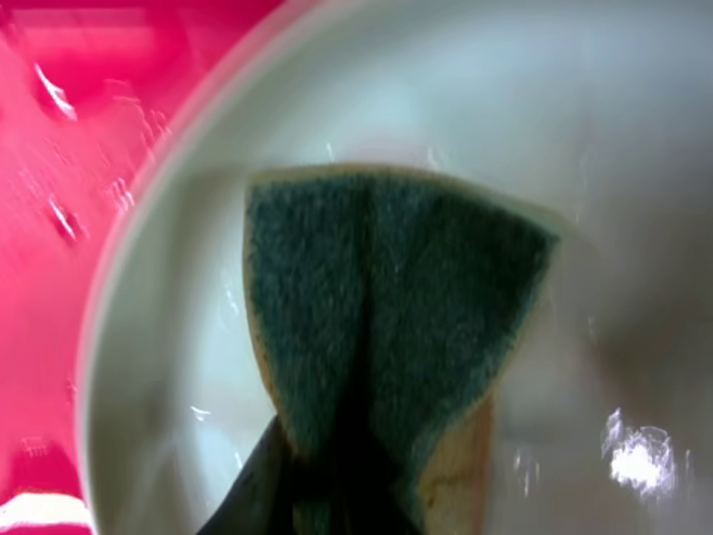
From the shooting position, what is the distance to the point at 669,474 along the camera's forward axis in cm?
11.3

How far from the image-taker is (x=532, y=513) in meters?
0.111

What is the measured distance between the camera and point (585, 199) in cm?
10.0

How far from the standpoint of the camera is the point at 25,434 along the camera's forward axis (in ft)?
0.343

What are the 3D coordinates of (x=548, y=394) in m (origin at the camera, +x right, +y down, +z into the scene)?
(0.041, 0.027, 0.106)

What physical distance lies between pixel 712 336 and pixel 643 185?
0.036m

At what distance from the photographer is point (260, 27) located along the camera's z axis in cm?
9.5

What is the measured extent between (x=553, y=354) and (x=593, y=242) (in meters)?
0.024

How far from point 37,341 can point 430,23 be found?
0.348 ft

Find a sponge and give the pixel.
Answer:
[389, 318]

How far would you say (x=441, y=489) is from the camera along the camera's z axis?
108mm

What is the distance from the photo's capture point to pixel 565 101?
0.094 meters

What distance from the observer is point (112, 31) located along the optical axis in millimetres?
94

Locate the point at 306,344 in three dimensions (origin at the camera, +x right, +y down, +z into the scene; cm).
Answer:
(-1.0, 1.4, 9.1)

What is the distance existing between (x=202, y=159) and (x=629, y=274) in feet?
0.295
